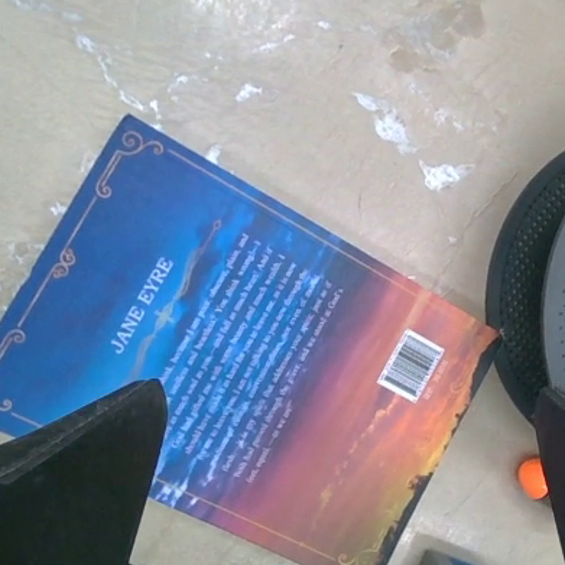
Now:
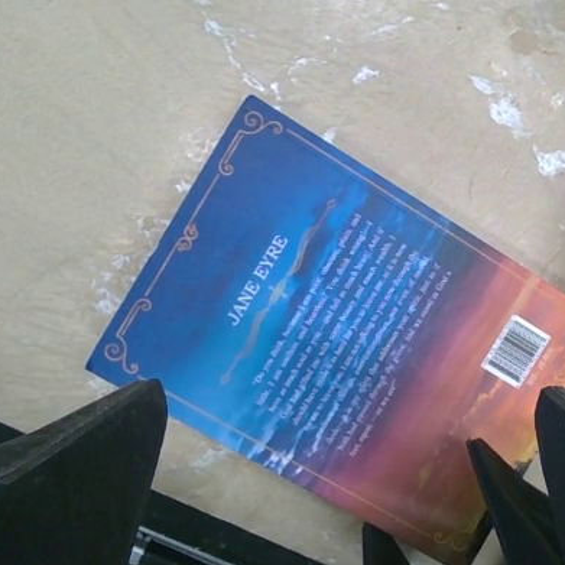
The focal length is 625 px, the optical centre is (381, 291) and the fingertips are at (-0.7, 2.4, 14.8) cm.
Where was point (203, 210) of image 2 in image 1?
[79, 234]
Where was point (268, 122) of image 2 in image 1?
[147, 142]
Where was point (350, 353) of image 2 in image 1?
[243, 376]
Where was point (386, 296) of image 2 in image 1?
[278, 316]
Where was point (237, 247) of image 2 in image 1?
[119, 272]
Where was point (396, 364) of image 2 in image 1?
[291, 385]
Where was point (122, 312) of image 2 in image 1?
out of view
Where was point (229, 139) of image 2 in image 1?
[106, 160]
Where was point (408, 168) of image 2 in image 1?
[295, 185]
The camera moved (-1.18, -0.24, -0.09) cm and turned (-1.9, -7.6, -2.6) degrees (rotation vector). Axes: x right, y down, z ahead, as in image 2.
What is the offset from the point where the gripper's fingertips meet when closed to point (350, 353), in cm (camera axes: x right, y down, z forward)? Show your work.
Match in image 1: (243, 376)
Lens distortion: small
Without the rotation = (243, 376) rotated by (1.9, 7.6, 2.6) degrees = (325, 349)
Disparity in x = 325 - 350 = -25 px
Pixels from centre = 325 - 381 = -56 px
Depth = (focal length · move right - pixels from centre · move ahead) / disparity = (625 · (-1.18) - (-56) · (-0.09)) / (-25) = (-737.5 - 5.04) / (-25) = -742.54 / (-25) = 29.7 cm
Right of the camera = (x - centre x) · depth / focal length = (350 - 381) · 29.7 / 625 = -1.5 cm
Down from the camera = (y - centre y) · depth / focal length = (353 - 291) · 29.7 / 625 = 2.9 cm
From the fingertips = (right, down, depth) - fingertips = (-1.5, 2.9, 29.7) - (-0.7, 2.4, 14.8) = (-0.8, 0.5, 14.9) cm
Would closing now pinch that exact spot? no
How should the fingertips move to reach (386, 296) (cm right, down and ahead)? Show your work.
Match in image 1: (278, 316)
Lens distortion: small
Without the rotation = (278, 316) rotated by (1.9, 7.6, 2.6) degrees = (361, 292)
Disparity in x = 361 - 386 = -25 px
Pixels from centre = 361 - 381 = -20 px
Depth = (focal length · move right - pixels from centre · move ahead) / disparity = (625 · (-1.18) - (-20) · (-0.09)) / (-25) = (-737.5 - 1.8) / (-25) = -739.3 / (-25) = 29.6 cm
Right of the camera = (x - centre x) · depth / focal length = (386 - 381) · 29.6 / 625 = 0.2 cm
Down from the camera = (y - centre y) · depth / focal length = (296 - 291) · 29.6 / 625 = 0.2 cm
From the fingertips = (right, down, depth) - fingertips = (0.2, 0.2, 29.6) - (-0.7, 2.4, 14.8) = (0.9, -2.2, 14.8) cm
Would closing now pinch that exact spot? no
